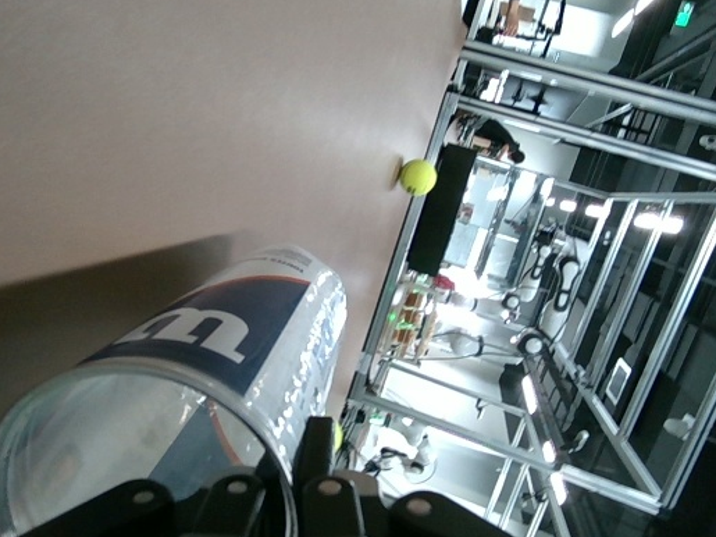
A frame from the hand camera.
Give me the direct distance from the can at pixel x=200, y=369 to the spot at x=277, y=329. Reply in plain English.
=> I get 4.3 centimetres.
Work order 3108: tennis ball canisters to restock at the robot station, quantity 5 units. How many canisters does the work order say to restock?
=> 5 units
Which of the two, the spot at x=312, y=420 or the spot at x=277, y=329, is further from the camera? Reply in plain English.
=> My answer is the spot at x=277, y=329.
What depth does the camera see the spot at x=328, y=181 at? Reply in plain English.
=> About 49.6 centimetres.
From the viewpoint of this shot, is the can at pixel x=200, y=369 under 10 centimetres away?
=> No.
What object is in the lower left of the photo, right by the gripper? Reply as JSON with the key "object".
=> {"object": "clear cylindrical container with a dark blue label"}
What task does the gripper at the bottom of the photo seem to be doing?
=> Grasping a clear container
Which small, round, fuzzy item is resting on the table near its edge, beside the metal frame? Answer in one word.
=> Ball
